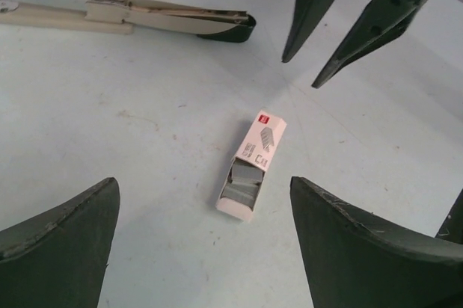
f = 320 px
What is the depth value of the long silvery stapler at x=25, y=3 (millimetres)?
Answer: It's about 328 mm away.
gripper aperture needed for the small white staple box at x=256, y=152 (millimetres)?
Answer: 30 mm or so.
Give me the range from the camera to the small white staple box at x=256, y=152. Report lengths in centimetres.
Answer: About 27 cm from the camera.
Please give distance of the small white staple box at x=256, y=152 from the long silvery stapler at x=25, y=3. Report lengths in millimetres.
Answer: That's roughly 281 mm.
